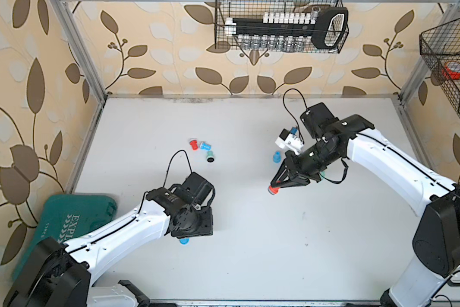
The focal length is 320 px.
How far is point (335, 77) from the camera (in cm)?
119.1
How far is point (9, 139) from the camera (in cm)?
77.6
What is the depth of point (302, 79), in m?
1.210
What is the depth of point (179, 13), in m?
0.993
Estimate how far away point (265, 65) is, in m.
1.145
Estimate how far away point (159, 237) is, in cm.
58.6
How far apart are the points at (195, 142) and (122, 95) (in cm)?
39.2
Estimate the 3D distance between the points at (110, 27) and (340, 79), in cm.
83.8
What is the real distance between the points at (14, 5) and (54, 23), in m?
0.185
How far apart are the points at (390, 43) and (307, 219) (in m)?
0.657
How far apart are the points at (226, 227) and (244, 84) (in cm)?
54.2
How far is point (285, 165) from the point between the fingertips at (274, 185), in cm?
6.9
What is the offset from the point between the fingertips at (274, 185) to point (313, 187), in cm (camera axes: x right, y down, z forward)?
9.2, -0.1, -2.9
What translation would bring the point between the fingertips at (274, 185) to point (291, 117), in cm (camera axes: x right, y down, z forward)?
4.5, -17.2, 1.4
